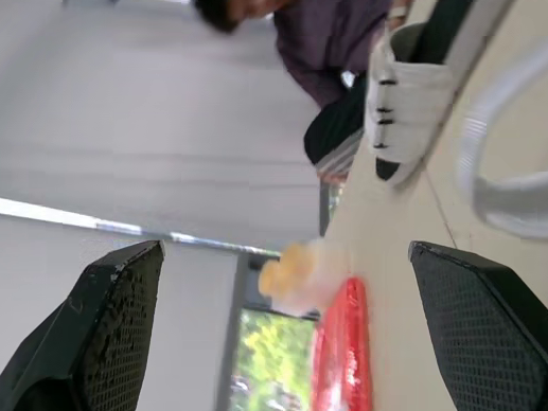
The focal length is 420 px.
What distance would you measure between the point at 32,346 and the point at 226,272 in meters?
0.91

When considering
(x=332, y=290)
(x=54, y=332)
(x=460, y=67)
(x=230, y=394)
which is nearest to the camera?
(x=54, y=332)

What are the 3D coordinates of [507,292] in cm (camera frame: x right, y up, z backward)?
(3.9, -1.5, -7.0)

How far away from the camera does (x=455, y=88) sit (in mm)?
350

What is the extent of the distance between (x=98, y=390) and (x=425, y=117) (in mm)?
357

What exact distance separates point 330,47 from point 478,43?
72.1 cm

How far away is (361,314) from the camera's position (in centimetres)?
45.1

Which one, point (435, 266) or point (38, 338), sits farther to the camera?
point (435, 266)

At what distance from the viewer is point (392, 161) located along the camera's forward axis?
40.2 cm

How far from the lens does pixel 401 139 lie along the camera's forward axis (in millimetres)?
382

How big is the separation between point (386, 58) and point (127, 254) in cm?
35.0

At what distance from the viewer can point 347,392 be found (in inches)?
15.06

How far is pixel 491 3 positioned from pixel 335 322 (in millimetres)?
334

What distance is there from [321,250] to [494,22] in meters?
0.33

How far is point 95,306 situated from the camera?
6.3 centimetres

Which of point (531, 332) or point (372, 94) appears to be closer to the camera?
point (531, 332)

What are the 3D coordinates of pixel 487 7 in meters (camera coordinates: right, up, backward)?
(0.155, 0.144, -0.316)

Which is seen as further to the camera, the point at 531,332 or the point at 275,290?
the point at 275,290

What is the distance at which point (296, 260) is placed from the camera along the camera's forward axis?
56.3 centimetres

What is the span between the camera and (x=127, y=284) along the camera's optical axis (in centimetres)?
7.3

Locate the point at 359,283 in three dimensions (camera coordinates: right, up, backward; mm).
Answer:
(98, -89, -479)

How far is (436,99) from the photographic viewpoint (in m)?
0.36

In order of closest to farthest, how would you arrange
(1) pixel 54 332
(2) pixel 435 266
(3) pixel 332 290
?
(1) pixel 54 332 → (2) pixel 435 266 → (3) pixel 332 290
